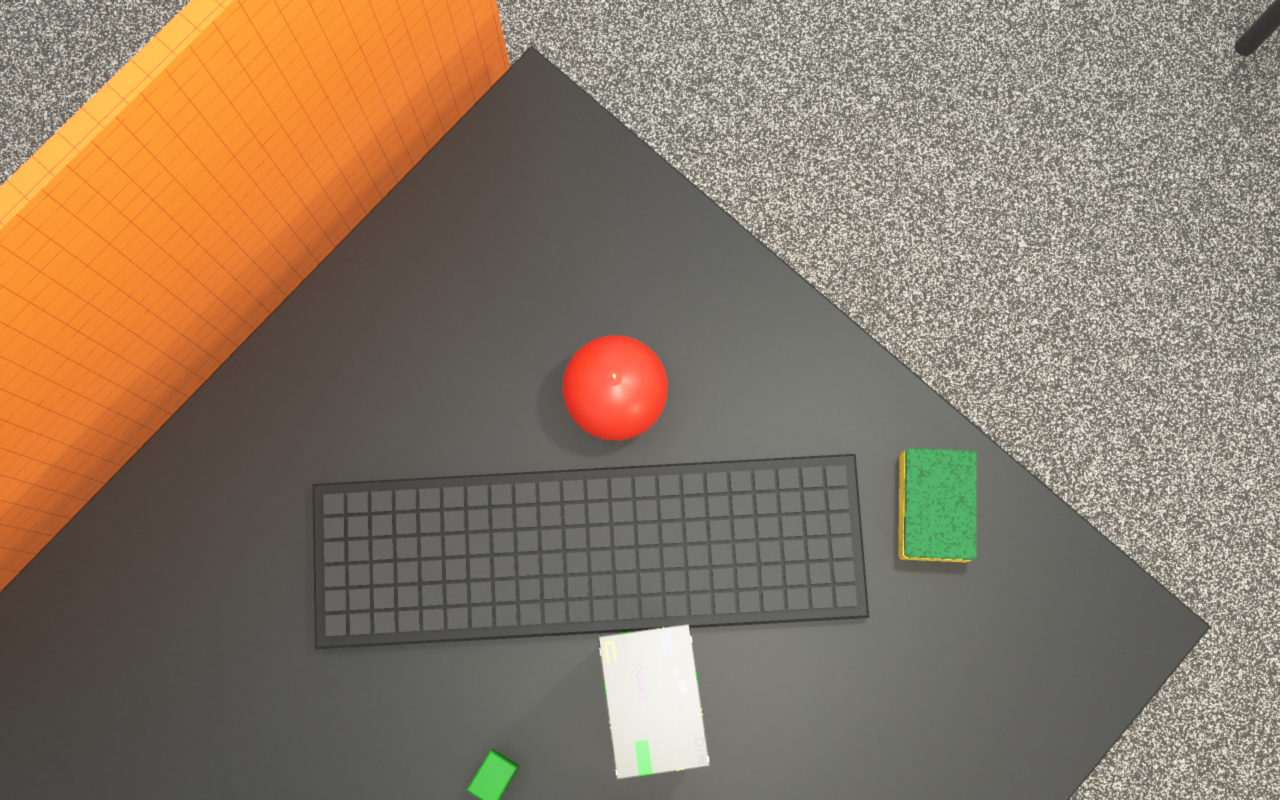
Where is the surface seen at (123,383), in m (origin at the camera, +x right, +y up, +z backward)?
(-0.424, 0.014, -1.193)

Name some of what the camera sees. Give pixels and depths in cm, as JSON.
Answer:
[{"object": "block", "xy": [493, 776], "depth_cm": 110.4}, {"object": "sponge", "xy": [937, 505], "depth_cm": 113.5}]

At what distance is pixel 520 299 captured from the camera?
47.12 inches

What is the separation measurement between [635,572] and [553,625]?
0.076 metres

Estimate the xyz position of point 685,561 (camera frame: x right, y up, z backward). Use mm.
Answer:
(36, -127, -1144)

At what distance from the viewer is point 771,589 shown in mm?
1140

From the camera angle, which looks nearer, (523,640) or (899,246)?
(523,640)

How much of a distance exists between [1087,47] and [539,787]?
4.458 feet

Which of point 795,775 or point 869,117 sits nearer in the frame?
point 795,775

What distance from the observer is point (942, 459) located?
1.142 meters

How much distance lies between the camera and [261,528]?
3.814 feet

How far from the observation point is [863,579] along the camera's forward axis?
114.2 cm

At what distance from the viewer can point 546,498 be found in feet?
3.773

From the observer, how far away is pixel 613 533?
1148 millimetres

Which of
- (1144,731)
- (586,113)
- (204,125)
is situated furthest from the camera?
(1144,731)

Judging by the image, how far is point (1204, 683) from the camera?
6.034ft

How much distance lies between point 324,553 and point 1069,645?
1.941 feet

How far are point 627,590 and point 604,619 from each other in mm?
29
